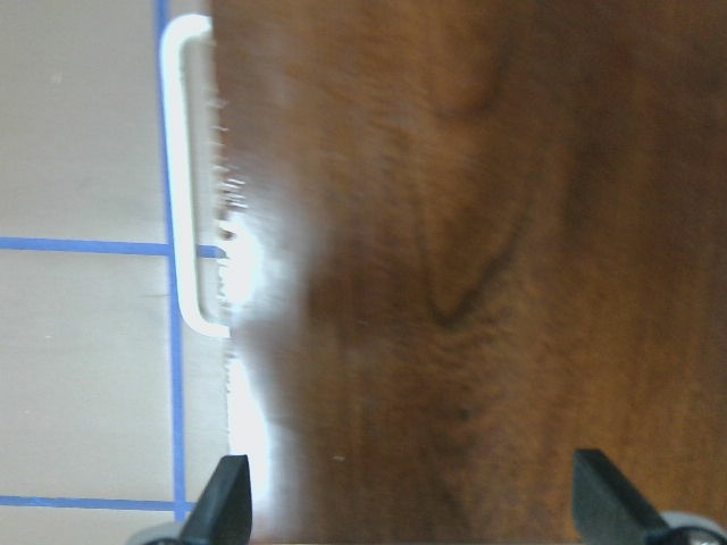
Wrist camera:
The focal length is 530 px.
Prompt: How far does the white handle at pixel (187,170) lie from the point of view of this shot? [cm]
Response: 43.4

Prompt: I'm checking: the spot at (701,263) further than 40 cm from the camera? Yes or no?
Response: No.

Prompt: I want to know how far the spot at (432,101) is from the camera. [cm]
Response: 22.3

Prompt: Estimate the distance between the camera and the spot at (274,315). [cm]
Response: 23.8

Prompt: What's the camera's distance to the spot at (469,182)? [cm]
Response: 23.0

